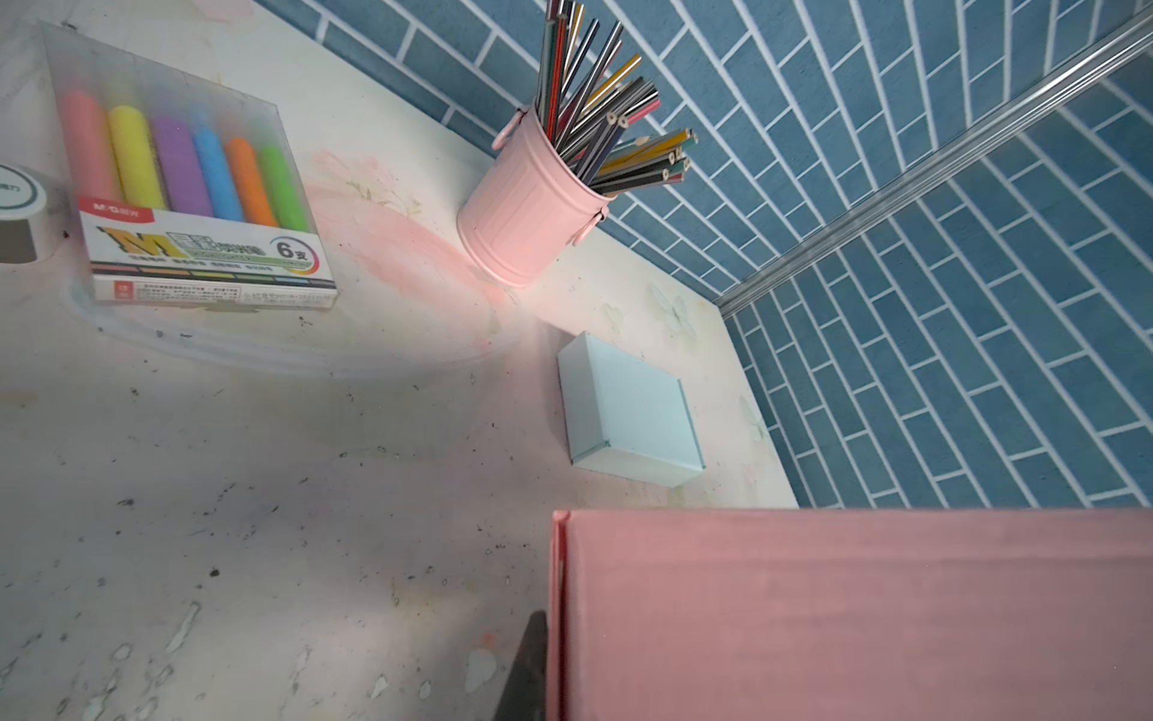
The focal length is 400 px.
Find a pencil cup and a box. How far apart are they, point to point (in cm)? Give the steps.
Pencil cup: pixel (530, 211), depth ~ 33.1 cm
Box: pixel (626, 407), depth ~ 36.2 cm
Offset in the image plane ~ 17.2 cm
Depth offset = 36.2 - 33.1 = 3.1 cm
Total distance = sqrt(offset in the image plane**2 + depth offset**2) = sqrt(17.2**2 + 3.1**2) = 17.5 cm
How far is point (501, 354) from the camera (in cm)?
34.4
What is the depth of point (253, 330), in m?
0.220
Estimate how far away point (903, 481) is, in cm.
63.5
